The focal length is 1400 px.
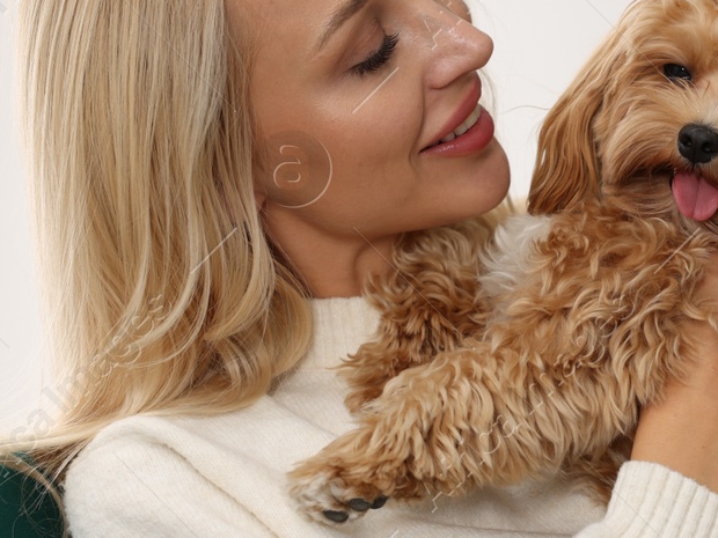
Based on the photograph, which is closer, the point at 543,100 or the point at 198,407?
the point at 198,407

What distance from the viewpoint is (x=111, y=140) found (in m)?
1.77

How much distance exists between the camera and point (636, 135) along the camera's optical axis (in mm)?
1757

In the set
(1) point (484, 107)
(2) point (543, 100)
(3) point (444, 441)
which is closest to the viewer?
(3) point (444, 441)

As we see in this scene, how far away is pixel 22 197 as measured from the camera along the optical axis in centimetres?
443

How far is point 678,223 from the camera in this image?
71.2 inches

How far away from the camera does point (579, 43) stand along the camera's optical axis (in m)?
4.32

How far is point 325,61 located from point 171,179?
24cm

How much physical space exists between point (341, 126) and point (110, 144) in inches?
11.1

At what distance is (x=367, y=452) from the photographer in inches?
62.9

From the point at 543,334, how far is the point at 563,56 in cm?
275

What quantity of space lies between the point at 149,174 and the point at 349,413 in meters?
0.38

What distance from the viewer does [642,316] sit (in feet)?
5.62

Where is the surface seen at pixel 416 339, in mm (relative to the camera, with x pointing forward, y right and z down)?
(1831, 75, 92)

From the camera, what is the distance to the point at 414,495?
162cm

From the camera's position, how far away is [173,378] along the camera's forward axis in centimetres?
173

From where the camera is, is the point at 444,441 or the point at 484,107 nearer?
the point at 444,441

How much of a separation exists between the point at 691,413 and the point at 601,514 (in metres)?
0.19

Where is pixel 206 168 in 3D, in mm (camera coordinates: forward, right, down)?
(1778, -184, -122)

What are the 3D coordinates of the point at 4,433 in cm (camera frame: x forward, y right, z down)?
(183, -45, 21)

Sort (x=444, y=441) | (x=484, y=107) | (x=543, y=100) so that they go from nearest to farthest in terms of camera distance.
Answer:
(x=444, y=441), (x=484, y=107), (x=543, y=100)

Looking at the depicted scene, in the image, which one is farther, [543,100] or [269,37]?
[543,100]

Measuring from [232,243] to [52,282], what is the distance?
0.78 ft
